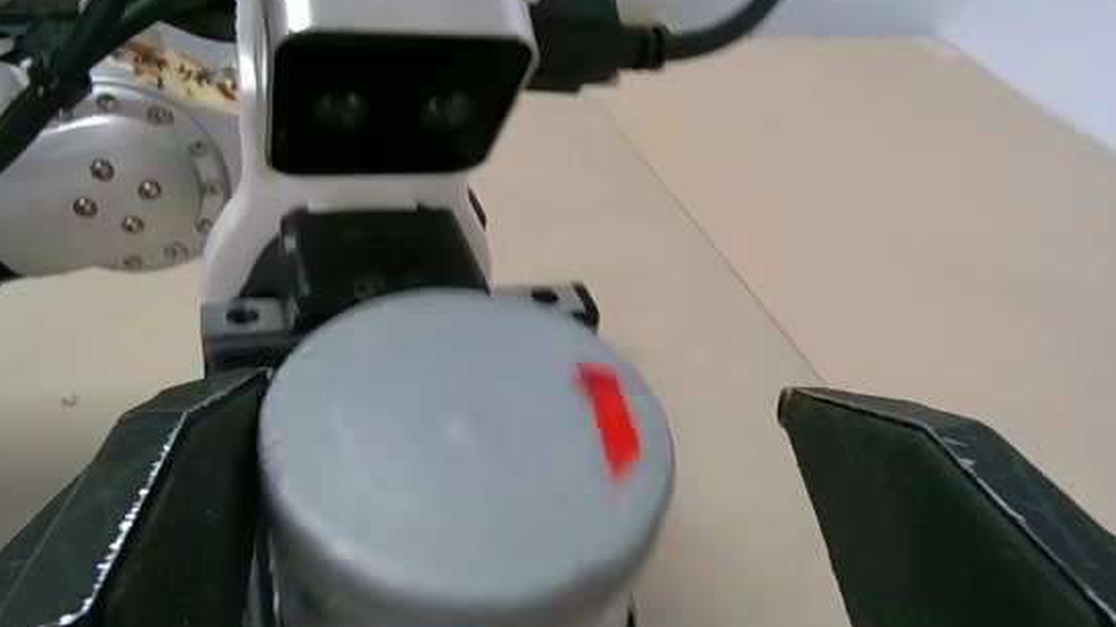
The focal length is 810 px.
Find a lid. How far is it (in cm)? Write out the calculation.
Location: (455, 451)
Edges: (261, 445), (670, 483)
Span in the image = √((670 − 261)² + (483 − 445)²) = 411 px
True span ≈ 4.6 cm
Distance = focal length × true span / span in the image = 810 × 4.6 / 411 = 9.1 cm
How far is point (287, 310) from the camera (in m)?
0.148
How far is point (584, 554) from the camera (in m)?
0.083
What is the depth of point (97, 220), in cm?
22.0
